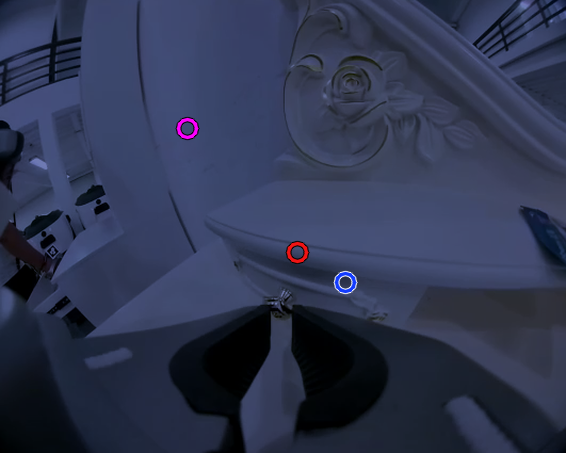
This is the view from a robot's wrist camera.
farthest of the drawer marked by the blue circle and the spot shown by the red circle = The drawer marked by the blue circle
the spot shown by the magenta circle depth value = 36.6 centimeters
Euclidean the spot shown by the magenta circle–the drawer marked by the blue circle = 51.2 centimeters
